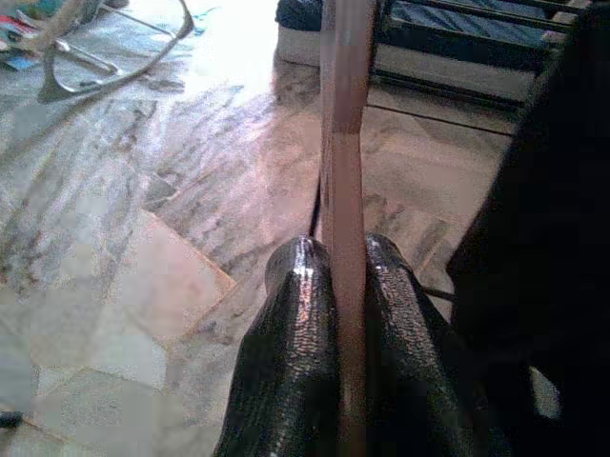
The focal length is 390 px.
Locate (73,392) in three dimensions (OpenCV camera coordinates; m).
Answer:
(-0.429, 0.313, 0.713)

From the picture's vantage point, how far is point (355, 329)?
70 millimetres

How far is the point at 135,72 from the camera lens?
4.194 feet

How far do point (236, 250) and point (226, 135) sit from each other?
0.404 meters

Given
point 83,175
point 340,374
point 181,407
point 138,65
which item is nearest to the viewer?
point 340,374

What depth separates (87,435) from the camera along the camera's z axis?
26.55 inches

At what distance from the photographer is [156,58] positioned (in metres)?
1.329

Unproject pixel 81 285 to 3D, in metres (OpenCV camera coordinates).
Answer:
(-0.487, 0.134, 0.837)

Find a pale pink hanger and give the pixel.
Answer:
[343, 114]

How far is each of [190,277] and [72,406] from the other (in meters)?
0.314

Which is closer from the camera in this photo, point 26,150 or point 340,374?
point 340,374

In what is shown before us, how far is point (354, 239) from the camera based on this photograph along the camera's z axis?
7.5 centimetres

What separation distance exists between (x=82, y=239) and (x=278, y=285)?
979 millimetres

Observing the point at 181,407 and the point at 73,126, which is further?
the point at 73,126

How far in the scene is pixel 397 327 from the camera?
0.063m

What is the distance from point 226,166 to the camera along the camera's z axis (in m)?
1.069

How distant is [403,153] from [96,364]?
3.048 feet

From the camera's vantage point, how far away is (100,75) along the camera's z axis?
125.9 cm
